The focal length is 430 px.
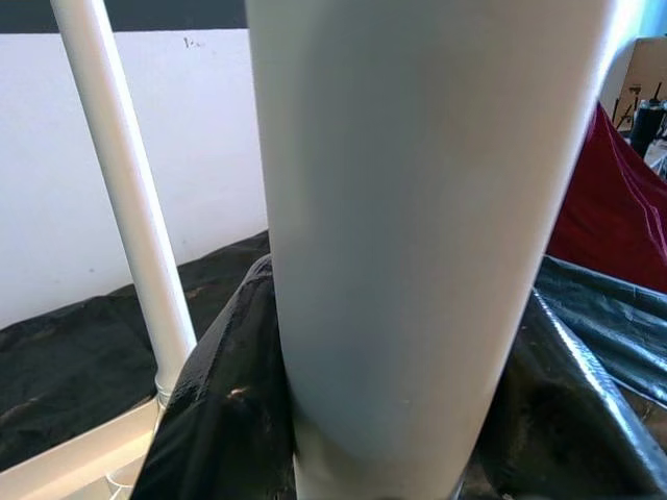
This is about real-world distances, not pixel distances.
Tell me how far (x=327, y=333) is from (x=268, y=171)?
0.078 ft

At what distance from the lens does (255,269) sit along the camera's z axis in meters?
0.079

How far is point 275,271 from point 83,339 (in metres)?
0.567

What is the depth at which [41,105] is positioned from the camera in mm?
481

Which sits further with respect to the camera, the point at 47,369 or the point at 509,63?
the point at 47,369

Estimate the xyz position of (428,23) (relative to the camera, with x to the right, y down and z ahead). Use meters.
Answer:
(0.009, -0.023, 0.042)

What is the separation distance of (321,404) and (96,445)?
1.281ft

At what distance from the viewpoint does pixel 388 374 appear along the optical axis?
55mm

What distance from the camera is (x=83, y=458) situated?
34.9cm

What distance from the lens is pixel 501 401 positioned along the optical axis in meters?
0.061

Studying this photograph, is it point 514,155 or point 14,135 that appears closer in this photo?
point 514,155

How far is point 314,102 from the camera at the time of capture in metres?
0.049

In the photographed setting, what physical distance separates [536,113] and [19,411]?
0.536 metres

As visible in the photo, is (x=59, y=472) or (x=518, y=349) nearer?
(x=518, y=349)

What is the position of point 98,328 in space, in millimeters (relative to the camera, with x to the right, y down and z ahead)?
(-312, 101, 543)

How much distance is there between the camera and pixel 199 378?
5.8cm

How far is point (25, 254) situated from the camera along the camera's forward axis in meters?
0.514

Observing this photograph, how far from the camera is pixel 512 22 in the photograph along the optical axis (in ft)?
0.140

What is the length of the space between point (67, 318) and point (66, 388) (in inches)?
5.47

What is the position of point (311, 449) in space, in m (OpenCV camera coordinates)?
(-0.004, 0.032, 0.067)

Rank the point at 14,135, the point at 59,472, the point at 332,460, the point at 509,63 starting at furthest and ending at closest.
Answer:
the point at 14,135 → the point at 59,472 → the point at 332,460 → the point at 509,63

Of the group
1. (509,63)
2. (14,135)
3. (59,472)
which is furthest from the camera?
(14,135)

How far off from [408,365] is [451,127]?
3.0 cm
